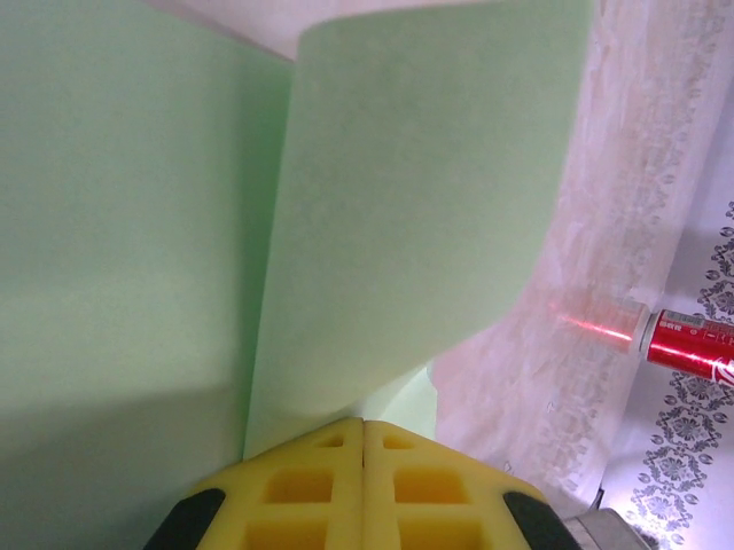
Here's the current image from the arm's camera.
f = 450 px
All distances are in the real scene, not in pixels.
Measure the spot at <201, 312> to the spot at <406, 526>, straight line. 1.5 inches
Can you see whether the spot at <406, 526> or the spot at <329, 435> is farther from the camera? the spot at <329, 435>
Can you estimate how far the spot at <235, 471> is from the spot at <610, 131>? 7.7 inches
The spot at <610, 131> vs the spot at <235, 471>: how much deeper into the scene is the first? 4.7 inches
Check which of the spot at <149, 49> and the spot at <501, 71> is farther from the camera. the spot at <501, 71>
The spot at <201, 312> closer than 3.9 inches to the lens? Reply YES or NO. YES
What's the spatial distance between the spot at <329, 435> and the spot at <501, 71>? 2.7 inches
